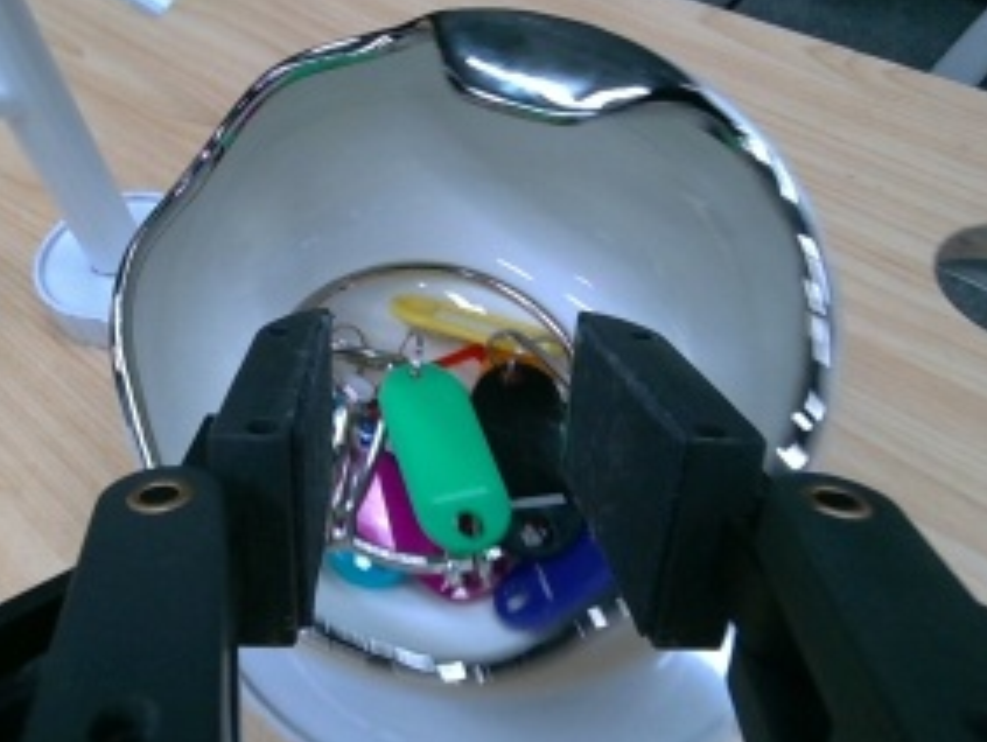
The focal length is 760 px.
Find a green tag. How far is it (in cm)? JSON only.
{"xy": [446, 456], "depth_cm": 16.8}
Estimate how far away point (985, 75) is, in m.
1.205
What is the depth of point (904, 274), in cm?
23.7
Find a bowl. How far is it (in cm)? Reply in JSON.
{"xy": [278, 208], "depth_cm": 18.2}
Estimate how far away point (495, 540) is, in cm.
16.0
